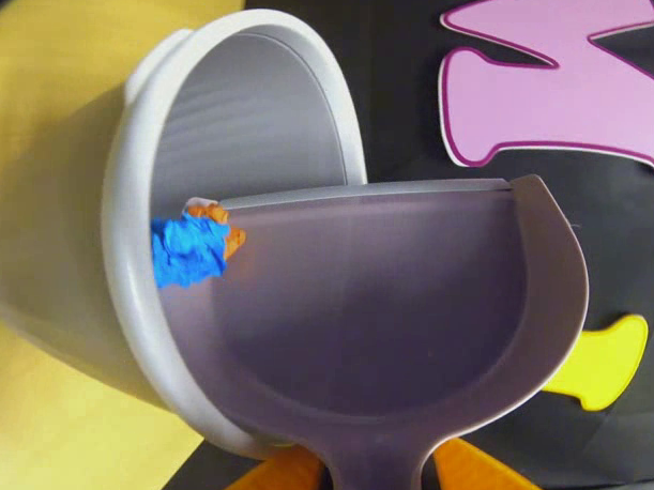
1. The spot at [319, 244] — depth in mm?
Approximately 177 mm.
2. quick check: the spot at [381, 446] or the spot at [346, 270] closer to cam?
The spot at [381, 446].
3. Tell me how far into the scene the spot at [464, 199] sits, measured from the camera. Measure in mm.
Approximately 171 mm.
